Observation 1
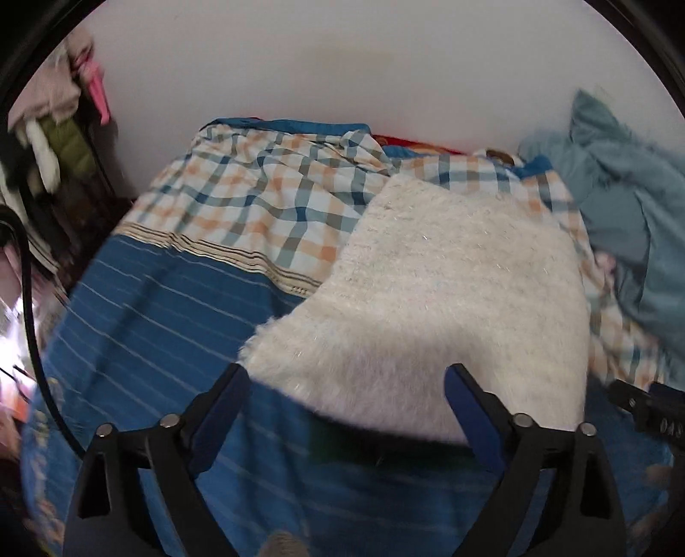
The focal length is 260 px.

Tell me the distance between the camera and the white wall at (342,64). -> 51.4 cm
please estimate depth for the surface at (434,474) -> 23.7 cm
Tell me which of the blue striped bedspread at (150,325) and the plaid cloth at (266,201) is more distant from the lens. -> The plaid cloth
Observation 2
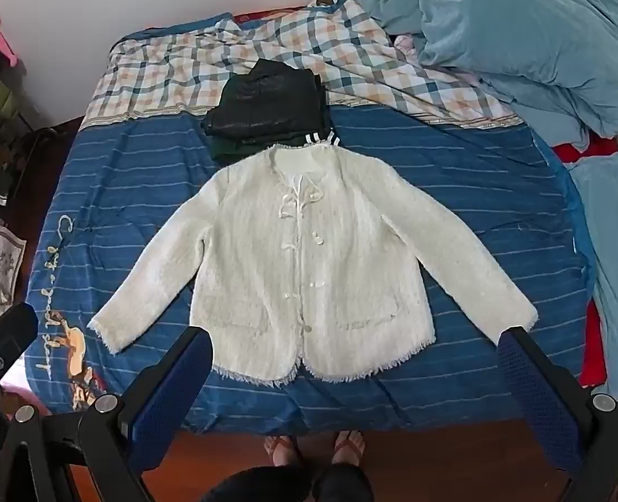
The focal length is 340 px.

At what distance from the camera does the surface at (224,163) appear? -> 90.8 cm
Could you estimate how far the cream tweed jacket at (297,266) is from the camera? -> 75.2 cm
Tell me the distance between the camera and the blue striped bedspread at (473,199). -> 76.3 cm
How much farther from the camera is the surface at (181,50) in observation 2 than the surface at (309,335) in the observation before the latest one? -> 91.5 cm
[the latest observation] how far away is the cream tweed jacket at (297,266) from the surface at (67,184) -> 88.3 cm
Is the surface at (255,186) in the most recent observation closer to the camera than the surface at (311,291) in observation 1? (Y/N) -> N
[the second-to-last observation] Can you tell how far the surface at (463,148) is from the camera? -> 63.7 cm
